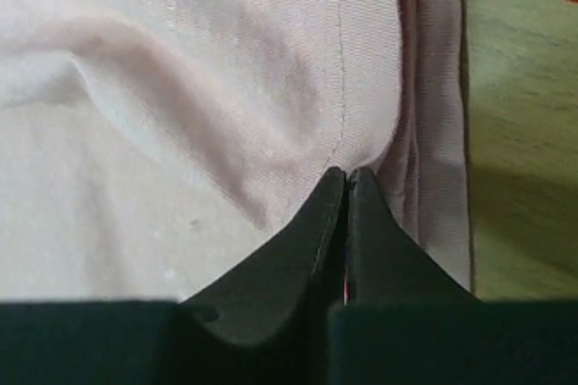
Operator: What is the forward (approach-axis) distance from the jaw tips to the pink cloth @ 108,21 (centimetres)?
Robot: 5.5 cm.
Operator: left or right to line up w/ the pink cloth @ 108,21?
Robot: Left.
